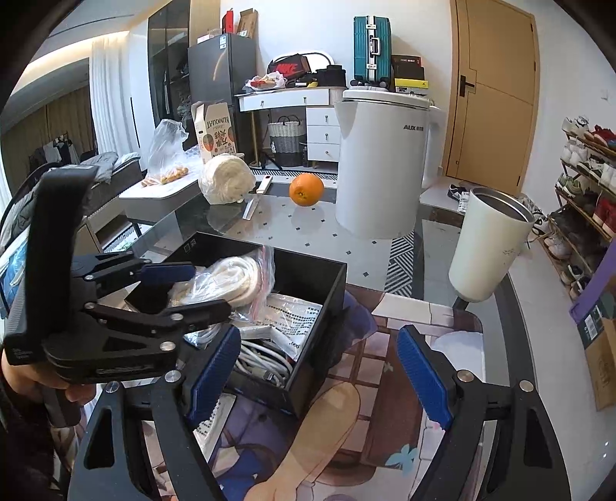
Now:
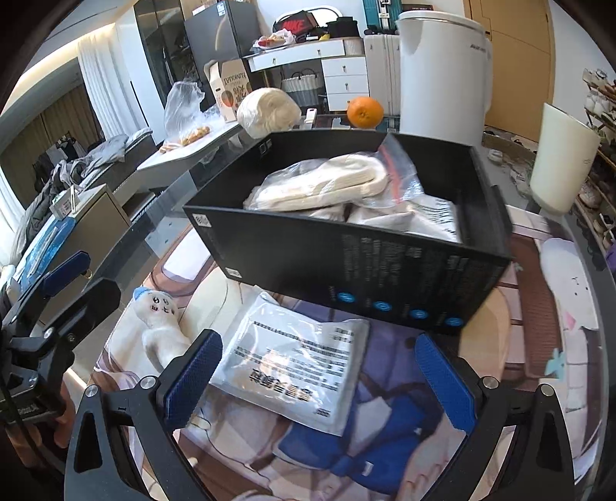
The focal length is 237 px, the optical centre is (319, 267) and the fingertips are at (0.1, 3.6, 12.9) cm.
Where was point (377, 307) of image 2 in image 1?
[237, 390]
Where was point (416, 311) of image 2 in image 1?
[259, 399]
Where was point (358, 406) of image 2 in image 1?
[219, 448]
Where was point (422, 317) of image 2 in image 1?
[264, 403]
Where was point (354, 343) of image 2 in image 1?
[220, 409]
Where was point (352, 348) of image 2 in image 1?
[218, 412]
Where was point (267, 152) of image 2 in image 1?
[191, 250]
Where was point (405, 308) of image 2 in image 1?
[252, 396]
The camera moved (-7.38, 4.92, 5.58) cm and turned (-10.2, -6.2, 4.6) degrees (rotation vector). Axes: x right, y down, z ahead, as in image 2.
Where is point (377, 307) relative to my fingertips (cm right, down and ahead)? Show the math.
Match in image 1: (237, 390)
Lens distortion: too large to triangulate
Estimated depth ≈ 13.0 cm
Right of the camera ≈ 3.3 cm
Down from the camera ≈ 2.3 cm
From the fingertips = (right, down, depth) − fingertips = (3.3, 2.3, 13.0) − (0.1, 3.6, 12.9) = (3.2, -1.3, 0.1) cm
Between the fingers? maybe
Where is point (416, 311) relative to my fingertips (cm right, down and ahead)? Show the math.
Match in image 1: (259, 399)
Lens distortion: too large to triangulate
Estimated depth ≈ 11.9 cm
Right of the camera ≈ 5.2 cm
Down from the camera ≈ 2.4 cm
From the fingertips = (right, down, depth) − fingertips = (5.2, 2.4, 11.9) − (0.1, 3.6, 12.9) = (5.1, -1.2, -1.0) cm
Between the fingers? no
